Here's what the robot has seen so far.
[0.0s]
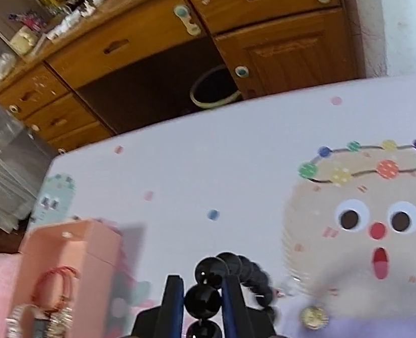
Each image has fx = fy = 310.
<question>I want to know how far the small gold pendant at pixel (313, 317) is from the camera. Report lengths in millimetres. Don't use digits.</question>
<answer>Two hundred three millimetres</answer>
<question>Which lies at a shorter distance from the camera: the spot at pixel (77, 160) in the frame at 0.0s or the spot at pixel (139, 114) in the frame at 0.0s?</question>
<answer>The spot at pixel (77, 160) in the frame at 0.0s</answer>
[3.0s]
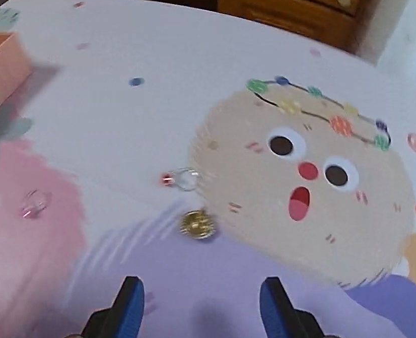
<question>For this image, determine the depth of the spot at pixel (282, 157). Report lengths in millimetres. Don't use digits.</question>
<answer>Two hundred twelve millimetres</answer>
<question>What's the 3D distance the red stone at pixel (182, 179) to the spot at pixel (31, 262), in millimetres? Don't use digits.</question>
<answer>One hundred ten millimetres</answer>
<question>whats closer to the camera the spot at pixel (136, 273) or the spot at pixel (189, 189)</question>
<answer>The spot at pixel (136, 273)</answer>
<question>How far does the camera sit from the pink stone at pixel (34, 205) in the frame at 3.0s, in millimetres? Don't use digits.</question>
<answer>One hundred eighty-one millimetres</answer>
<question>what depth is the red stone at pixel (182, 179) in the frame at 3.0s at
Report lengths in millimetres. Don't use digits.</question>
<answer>One hundred ninety-seven millimetres</answer>
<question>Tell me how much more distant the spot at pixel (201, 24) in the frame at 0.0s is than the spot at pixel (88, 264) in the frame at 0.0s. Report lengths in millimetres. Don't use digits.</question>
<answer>Four hundred thirty-four millimetres</answer>
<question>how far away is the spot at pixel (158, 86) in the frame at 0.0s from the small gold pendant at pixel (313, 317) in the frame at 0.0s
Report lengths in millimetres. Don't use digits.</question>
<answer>One thousand two hundred ninety-eight millimetres</answer>
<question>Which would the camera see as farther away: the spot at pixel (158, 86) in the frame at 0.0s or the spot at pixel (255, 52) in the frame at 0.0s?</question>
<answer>The spot at pixel (158, 86) in the frame at 0.0s</answer>
